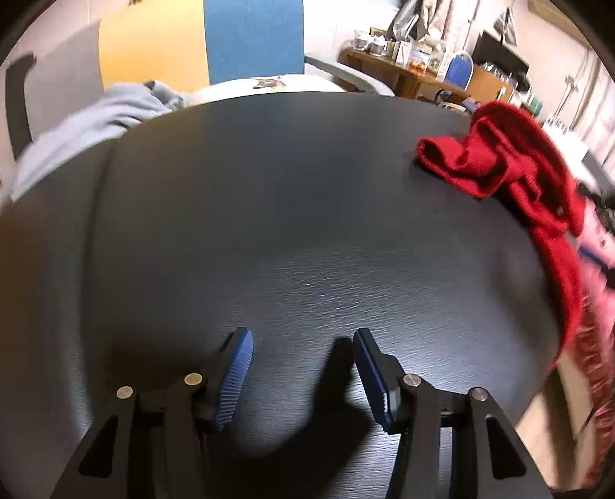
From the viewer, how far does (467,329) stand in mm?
142

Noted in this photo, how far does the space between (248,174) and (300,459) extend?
221mm

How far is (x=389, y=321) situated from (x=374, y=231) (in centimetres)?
7.4

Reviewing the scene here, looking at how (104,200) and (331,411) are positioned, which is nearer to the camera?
(331,411)

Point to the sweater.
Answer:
(515,174)

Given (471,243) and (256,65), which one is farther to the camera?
(256,65)

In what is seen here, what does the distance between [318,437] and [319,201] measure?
16.9 cm

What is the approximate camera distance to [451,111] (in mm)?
501

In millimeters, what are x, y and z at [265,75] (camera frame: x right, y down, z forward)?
(-156, -679, 750)

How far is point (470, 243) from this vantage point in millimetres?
196

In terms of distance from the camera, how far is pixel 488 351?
13.2cm

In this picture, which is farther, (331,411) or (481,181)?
(481,181)

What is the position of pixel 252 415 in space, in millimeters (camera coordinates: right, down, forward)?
(-28, 85, 101)

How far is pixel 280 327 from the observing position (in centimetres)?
13.2

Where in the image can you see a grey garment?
[91,123]

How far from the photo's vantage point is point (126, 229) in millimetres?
160

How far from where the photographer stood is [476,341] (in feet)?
0.448

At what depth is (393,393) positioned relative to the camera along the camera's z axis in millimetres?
66

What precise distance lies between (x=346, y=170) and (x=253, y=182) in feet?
0.304
